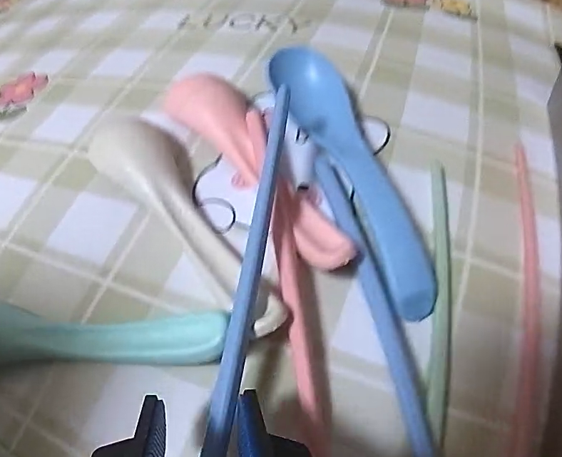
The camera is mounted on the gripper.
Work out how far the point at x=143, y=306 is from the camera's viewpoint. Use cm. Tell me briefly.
Roughly 15.8 centimeters from the viewpoint.
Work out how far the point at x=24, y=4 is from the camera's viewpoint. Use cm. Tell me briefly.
Roughly 38.6 centimeters from the viewpoint.
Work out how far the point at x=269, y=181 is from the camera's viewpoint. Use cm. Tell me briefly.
Roughly 16.9 centimeters from the viewpoint.
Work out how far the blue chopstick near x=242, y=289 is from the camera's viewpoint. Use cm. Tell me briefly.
Roughly 13.8 centimeters from the viewpoint.
